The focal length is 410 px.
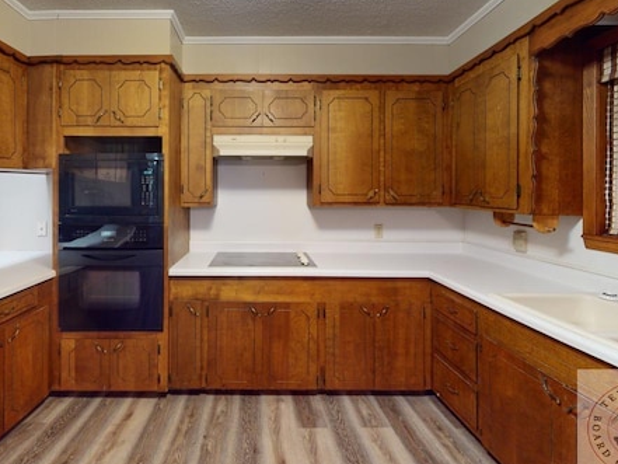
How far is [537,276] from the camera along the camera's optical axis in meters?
2.61

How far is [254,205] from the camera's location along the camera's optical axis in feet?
10.7

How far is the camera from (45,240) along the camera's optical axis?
281 cm

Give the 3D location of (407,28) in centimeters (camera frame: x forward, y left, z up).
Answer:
(302, -67, 143)

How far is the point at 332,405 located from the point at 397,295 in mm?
810

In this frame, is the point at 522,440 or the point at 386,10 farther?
the point at 386,10

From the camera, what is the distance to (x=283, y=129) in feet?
9.72

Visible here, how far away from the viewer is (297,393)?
2.74 metres

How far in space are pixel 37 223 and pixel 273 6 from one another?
2.21 metres

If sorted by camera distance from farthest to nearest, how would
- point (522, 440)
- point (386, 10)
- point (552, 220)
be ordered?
point (386, 10) > point (552, 220) > point (522, 440)

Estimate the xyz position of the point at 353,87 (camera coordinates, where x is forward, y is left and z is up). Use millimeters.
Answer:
(3015, -305, 1030)

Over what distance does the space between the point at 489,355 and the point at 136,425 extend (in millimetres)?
1925

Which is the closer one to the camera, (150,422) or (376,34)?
(150,422)

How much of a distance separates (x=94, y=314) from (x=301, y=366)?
1369 mm

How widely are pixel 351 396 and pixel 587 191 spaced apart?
1.76m

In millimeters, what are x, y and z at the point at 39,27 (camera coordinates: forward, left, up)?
(2435, 1712, 1304)

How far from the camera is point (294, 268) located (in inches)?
106

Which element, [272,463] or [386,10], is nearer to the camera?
[272,463]

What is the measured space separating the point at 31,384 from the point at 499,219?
10.0ft

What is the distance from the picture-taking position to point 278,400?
2.66 meters

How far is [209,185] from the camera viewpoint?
2.85 metres

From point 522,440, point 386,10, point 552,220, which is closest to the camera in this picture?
point 522,440

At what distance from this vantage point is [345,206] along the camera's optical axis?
122 inches
